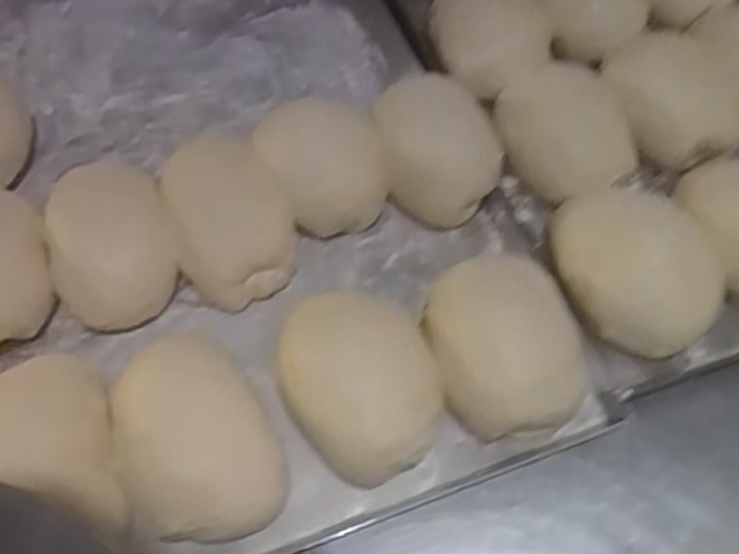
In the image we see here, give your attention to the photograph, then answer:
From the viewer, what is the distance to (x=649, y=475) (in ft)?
1.51

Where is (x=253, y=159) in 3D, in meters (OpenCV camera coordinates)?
(-0.086, -0.087, 0.571)

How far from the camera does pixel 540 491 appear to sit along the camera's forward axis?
0.46 metres

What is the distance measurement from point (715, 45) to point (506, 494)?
1.407 ft

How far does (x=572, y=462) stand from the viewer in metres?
0.47

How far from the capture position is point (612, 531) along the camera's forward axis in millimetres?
449

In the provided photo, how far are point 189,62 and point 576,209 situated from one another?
1.298ft

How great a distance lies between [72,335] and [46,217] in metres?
0.09

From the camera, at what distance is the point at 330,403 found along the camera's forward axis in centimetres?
44.1

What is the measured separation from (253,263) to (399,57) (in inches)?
11.30

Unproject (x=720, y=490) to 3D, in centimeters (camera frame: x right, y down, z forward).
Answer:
(20.9, 12.7, 46.0)

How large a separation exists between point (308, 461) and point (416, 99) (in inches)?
11.24

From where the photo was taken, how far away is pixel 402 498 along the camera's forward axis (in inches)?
18.18

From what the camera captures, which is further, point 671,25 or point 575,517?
point 671,25

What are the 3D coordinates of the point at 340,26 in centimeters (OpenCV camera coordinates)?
(-2.7, -23.6, 72.7)

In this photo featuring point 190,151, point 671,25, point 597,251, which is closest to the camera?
point 597,251

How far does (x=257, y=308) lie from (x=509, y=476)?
8.05 inches

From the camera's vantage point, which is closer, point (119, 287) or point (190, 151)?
point (119, 287)

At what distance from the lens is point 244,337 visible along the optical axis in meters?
0.54

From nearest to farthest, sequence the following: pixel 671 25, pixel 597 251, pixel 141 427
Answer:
pixel 141 427 → pixel 597 251 → pixel 671 25

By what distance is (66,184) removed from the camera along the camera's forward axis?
57.2 cm

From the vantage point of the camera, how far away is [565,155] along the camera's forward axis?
21.80 inches

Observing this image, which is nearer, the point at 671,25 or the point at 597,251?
the point at 597,251
